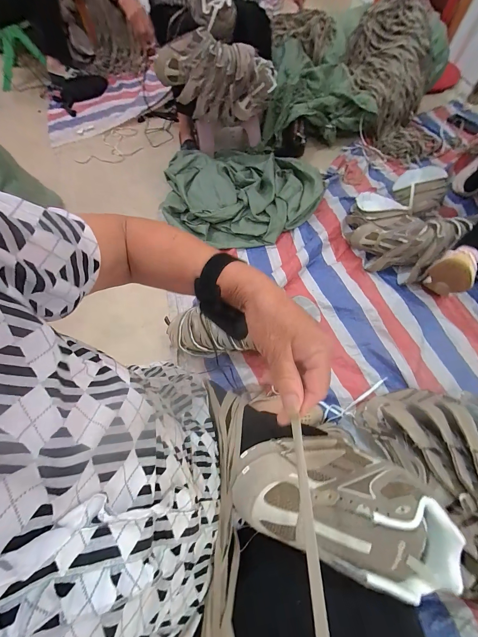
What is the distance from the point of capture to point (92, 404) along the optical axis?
0.200 m

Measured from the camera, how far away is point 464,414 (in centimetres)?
45.7

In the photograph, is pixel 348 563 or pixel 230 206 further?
pixel 230 206

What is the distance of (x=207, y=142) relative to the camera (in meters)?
1.217

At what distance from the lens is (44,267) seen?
0.203 meters

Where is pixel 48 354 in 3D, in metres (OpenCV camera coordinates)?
(-0.131, 0.024, 0.179)

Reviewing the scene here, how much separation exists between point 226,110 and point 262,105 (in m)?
0.186

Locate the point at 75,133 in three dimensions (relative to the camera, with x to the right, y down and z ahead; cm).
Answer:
(-92.1, -104.7, 144.0)

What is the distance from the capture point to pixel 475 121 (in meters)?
1.307

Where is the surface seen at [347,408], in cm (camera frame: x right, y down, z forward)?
(30.8, 25.4, 72.6)

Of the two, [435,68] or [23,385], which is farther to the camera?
[435,68]

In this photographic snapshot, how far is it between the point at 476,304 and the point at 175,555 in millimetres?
1092

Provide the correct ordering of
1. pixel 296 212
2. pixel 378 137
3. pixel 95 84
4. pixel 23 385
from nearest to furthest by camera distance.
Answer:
pixel 23 385 < pixel 296 212 < pixel 378 137 < pixel 95 84

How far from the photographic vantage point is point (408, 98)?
3.700 feet

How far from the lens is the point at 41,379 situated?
0.172m

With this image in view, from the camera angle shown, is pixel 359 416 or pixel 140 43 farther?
pixel 140 43

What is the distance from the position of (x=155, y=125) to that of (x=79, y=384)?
172.0cm

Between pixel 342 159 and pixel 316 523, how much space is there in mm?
1398

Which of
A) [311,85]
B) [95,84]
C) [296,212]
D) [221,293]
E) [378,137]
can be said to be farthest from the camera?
[95,84]

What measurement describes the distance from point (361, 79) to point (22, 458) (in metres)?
1.715

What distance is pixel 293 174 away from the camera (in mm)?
1089

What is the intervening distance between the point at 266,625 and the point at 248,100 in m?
1.397

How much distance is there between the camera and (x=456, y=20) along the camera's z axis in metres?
1.346
